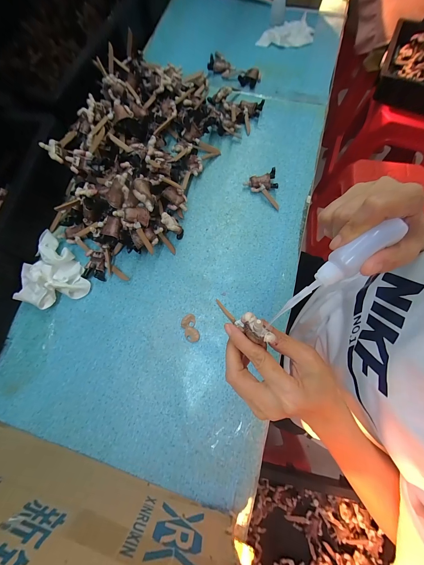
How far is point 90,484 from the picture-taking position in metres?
0.276

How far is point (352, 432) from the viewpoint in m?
0.236

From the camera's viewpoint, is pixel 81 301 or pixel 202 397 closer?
pixel 202 397

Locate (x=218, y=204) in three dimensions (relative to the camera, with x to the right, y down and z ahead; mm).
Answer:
(12, -144, 418)

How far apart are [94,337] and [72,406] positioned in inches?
3.85

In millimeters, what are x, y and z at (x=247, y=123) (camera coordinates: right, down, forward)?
(71, -320, 448)

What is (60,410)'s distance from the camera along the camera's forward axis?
341 mm

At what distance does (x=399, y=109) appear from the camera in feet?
2.410

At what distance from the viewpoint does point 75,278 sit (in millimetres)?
376

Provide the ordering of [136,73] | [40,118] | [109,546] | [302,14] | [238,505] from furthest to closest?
1. [302,14]
2. [136,73]
3. [40,118]
4. [238,505]
5. [109,546]

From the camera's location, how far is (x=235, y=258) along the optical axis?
0.391 metres

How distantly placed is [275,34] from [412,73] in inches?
22.50

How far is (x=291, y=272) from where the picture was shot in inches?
15.05

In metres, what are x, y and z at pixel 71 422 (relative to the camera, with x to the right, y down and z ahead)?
(-0.196, 0.195, 0.336)

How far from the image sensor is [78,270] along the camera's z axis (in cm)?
38.0

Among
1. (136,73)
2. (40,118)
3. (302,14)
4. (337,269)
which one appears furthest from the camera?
(302,14)

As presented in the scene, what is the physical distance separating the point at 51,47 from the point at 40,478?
29.23 inches

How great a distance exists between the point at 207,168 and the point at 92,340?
1.193 feet

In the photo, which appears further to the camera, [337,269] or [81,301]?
[81,301]

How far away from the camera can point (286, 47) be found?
19.98 inches

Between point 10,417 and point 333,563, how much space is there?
703 millimetres

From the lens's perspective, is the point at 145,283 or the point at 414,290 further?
the point at 145,283

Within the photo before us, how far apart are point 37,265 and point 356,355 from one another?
450 millimetres
